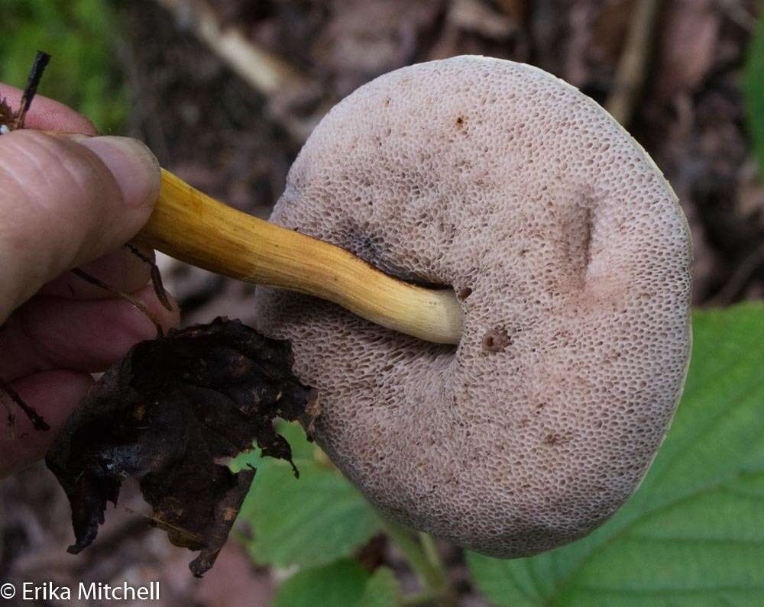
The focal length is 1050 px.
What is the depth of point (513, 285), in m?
0.22
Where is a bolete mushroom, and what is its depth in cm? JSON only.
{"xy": [515, 285], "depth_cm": 21.7}
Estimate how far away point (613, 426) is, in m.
0.21
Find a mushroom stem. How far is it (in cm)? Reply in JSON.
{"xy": [292, 263], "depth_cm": 22.9}
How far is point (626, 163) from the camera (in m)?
0.21
